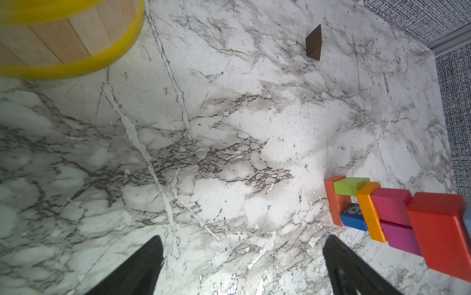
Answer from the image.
### To get the yellow cylinder at (62, 39) sharp after focusing on the blue number block at (352, 216), would the focus have to move closer in?
[A] no [B] yes
B

### Splitting the picture with one vertical line so the blue number block at (352, 216) and the yellow cylinder at (62, 39) land on different sides, which side gets the yellow cylinder at (62, 39): left or right?
[A] right [B] left
B

### Would you need to add to the dark brown block at (314, 38)'s x-coordinate to reach the centre's x?
[A] yes [B] no
B

### Sweeping a vertical line from the image's left edge toward its right, would it reach the blue number block at (352, 216) before the yellow cylinder at (62, 39)?
[A] yes [B] no
B

### If depth keying removed only the more distant of the yellow cylinder at (62, 39) and the dark brown block at (314, 38), would the dark brown block at (314, 38) stay in the picture?
[A] no [B] yes
A

